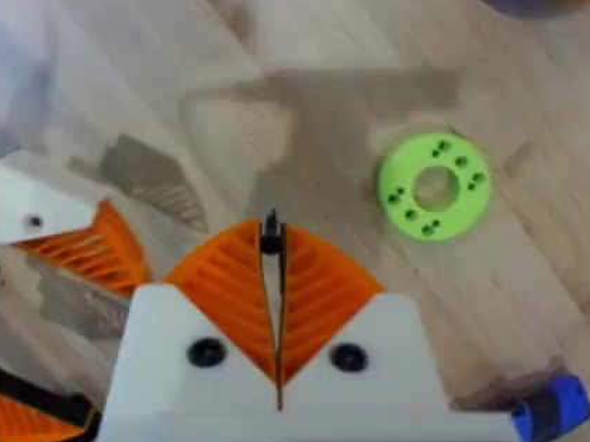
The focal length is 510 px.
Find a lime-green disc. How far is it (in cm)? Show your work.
Pixel: (427, 150)
Edges: (378, 187), (490, 187)
Span in pixels = 490 - 378 = 112 px
Physical span ~ 8.9 cm
Distance from the camera = focal length * physical span / span in pixels = 510 * 8.9 / 112 = 40.5 cm
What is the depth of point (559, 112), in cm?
41.4
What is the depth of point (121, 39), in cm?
40.5
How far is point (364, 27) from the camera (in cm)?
40.1
